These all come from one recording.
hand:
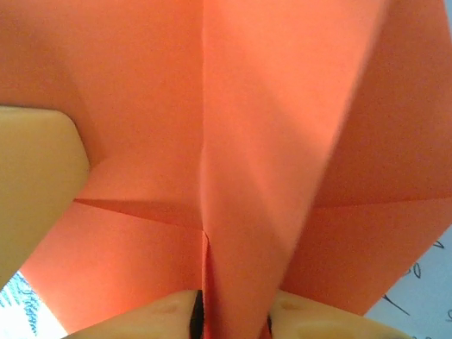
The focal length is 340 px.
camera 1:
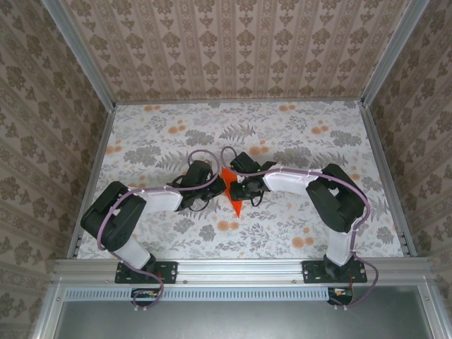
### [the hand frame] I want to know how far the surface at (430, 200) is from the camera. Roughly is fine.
About 8 centimeters from the camera.

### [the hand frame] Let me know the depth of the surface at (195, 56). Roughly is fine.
About 8 centimeters from the camera.

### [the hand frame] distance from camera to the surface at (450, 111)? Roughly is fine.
7 centimeters or so.

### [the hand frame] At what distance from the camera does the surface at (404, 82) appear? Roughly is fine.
The depth is 7 centimeters.

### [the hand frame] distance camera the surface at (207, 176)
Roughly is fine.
I'd say 9 centimeters.

